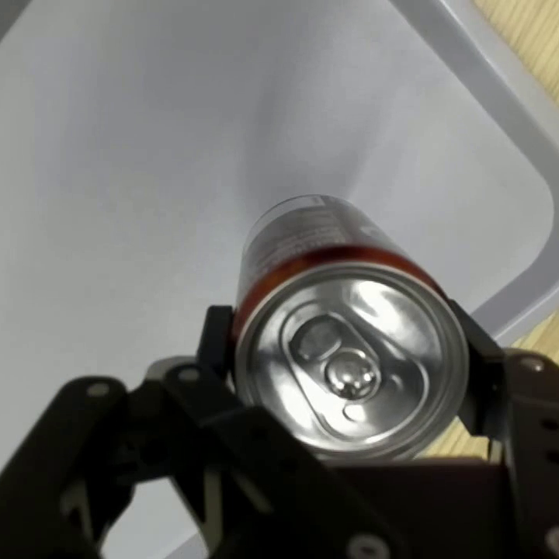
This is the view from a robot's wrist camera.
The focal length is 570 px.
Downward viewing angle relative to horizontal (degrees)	68
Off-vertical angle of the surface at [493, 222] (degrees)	90
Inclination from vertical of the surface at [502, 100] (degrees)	34
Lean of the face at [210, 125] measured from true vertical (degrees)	90
